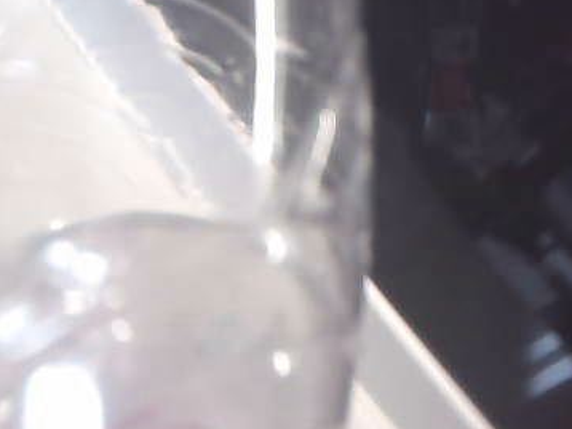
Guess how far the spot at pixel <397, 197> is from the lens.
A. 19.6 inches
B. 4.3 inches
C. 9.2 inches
A.
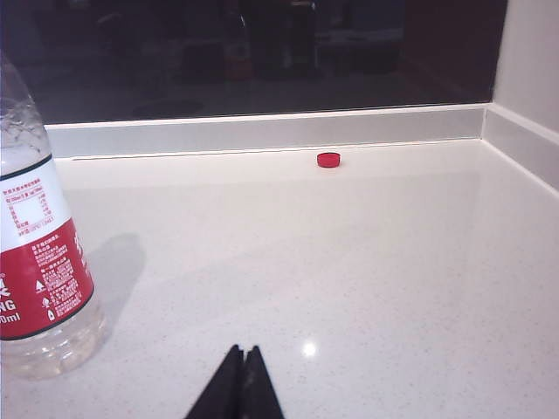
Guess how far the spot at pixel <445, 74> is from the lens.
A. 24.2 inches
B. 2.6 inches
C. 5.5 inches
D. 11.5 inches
A.
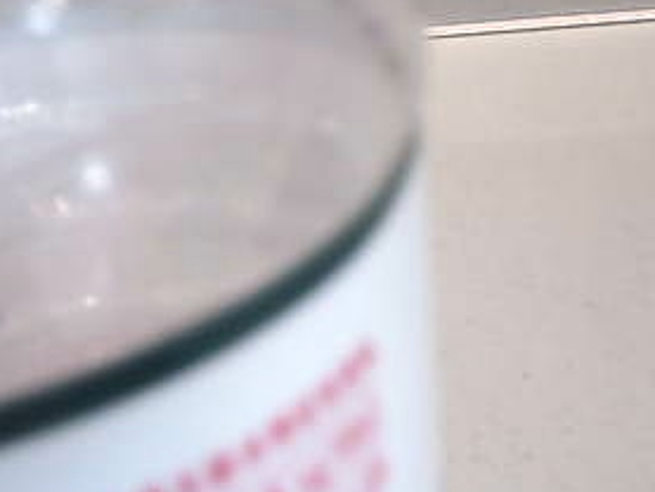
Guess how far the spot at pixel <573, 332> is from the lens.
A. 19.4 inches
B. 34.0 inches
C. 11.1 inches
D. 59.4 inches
C.
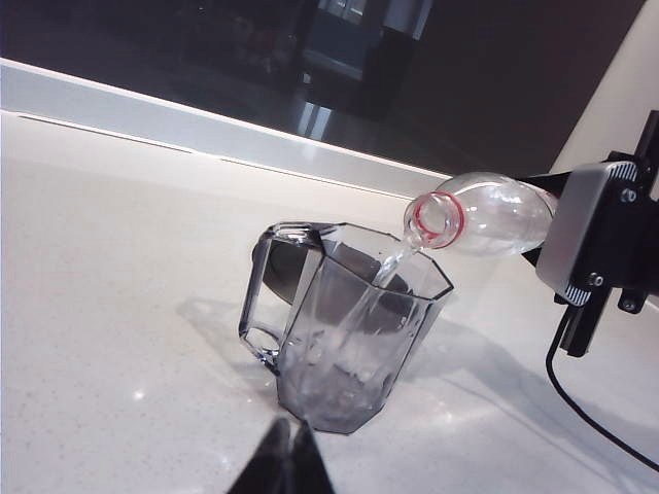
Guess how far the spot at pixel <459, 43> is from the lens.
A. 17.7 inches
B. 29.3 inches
B.
